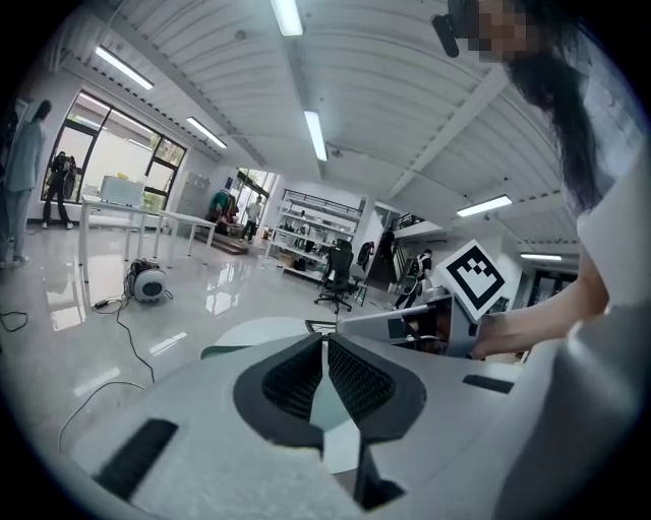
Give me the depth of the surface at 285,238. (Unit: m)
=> That's 3.700 m.
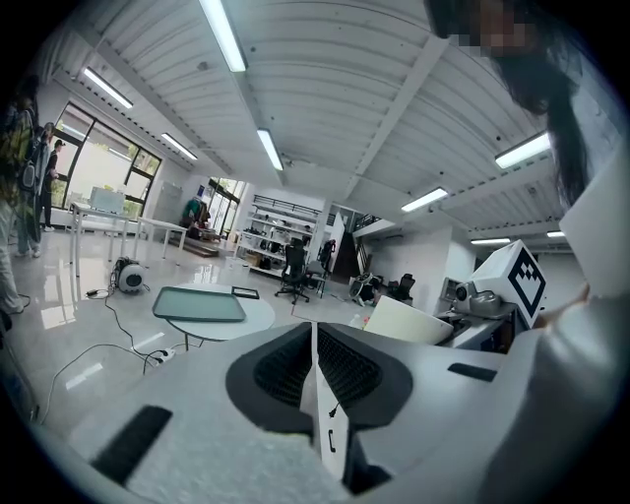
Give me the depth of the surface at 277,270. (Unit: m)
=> That's 4.091 m.
